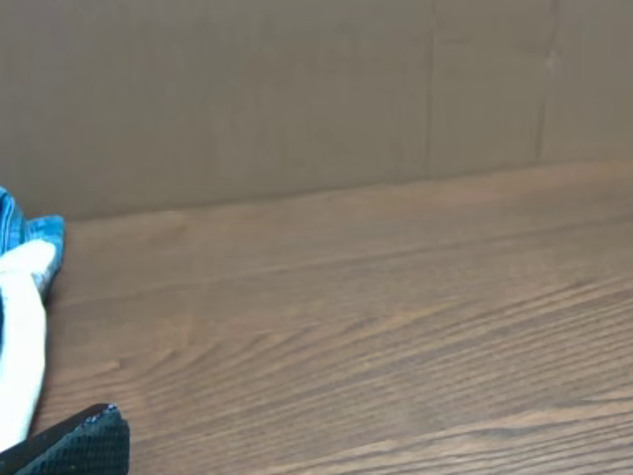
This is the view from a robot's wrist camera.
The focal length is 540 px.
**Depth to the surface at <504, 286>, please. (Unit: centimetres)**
42.7

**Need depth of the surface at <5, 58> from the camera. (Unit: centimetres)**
53.8

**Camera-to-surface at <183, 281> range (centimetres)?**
48.4

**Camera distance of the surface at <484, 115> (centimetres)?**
61.2

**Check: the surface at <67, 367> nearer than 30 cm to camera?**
No

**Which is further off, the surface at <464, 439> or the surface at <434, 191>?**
surface at <434, 191>

